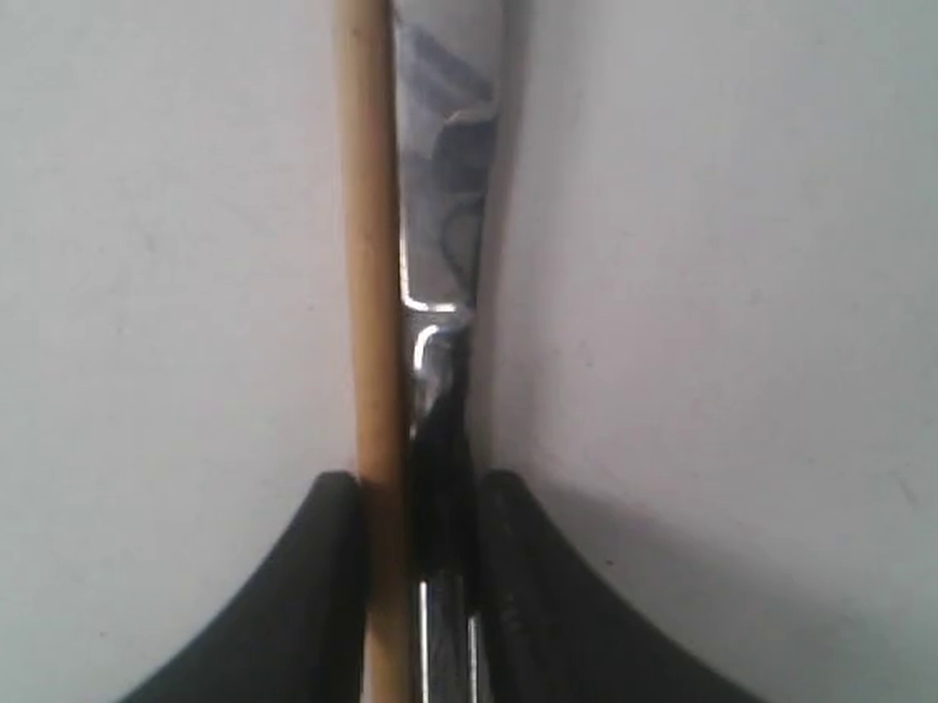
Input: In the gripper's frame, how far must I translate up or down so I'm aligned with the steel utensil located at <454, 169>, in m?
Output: up 0.059 m
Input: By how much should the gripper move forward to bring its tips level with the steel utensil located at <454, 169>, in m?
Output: 0.006 m
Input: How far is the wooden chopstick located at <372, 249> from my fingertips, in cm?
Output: 4.9 cm
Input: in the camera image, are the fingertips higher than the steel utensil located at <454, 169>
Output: no
